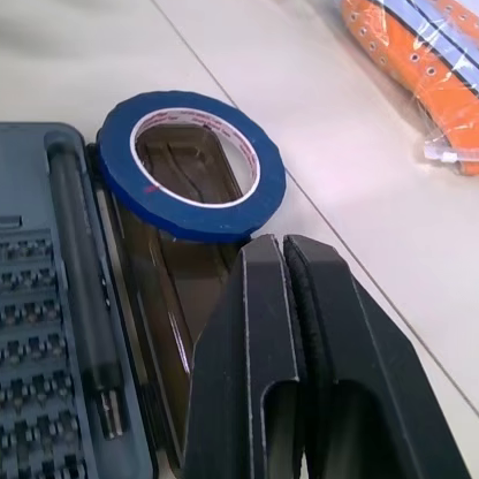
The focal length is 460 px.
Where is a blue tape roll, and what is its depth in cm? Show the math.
Location: (228, 222)
Edge pixels: (105, 122), (276, 207)
Size in the image = √((276 - 105)² + (207 - 122)²) = 191 px
Real size ≈ 11.3 cm
Distance from the camera = focal length · real size / size in the image = 460 · 11.3 / 191 = 27.2 cm
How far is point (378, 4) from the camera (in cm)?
41.7
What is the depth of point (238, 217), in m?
0.26
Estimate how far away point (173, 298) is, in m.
0.23
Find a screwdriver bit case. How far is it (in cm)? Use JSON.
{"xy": [13, 435], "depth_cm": 16.5}
